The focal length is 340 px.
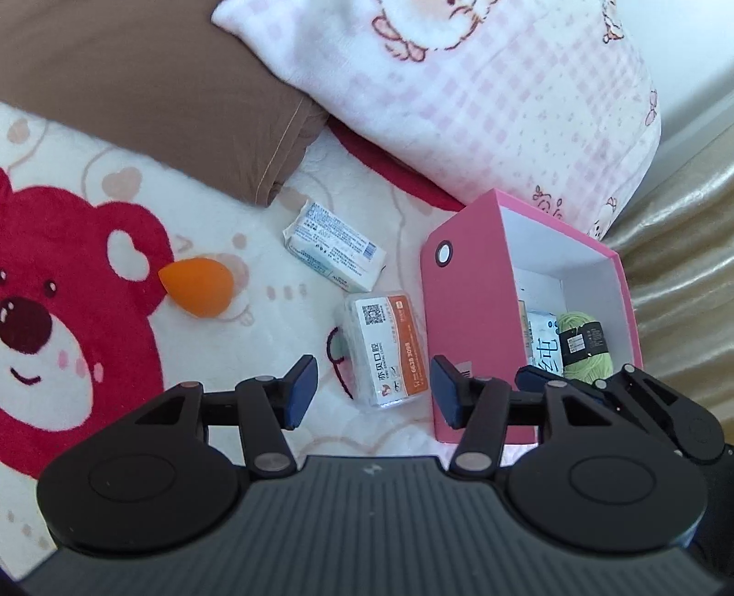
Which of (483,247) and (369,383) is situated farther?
(483,247)

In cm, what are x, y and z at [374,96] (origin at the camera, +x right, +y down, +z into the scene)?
(0.3, -14.1, 23.5)

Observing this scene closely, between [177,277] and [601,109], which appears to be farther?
[601,109]

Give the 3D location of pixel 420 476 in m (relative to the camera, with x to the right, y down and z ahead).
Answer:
(0.009, 0.036, 0.057)

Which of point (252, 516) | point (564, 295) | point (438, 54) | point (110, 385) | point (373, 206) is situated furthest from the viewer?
point (564, 295)

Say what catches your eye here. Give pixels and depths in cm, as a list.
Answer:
- pink box [464,294]: 27.9 cm
- white-and-blue pack [335,248]: 26.8 cm
- pink checked pillow [482,92]: 27.4 cm
- orange sponge [197,287]: 20.3 cm
- wipes pack [544,344]: 36.8 cm
- brown pillow [161,87]: 18.8 cm

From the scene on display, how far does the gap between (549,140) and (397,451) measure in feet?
1.242

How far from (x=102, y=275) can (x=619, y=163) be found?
0.642 m

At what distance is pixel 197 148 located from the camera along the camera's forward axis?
225mm

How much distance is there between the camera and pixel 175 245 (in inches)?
8.83

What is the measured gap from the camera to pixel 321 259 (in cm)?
26.7

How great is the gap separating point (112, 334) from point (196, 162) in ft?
0.469

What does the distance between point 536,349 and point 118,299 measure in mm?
410

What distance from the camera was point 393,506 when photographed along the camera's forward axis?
1.90 inches

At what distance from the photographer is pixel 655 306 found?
56.2 cm

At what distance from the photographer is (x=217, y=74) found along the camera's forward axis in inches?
7.88

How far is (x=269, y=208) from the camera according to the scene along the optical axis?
27.3 centimetres

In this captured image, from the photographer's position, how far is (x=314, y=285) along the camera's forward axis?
0.275 meters
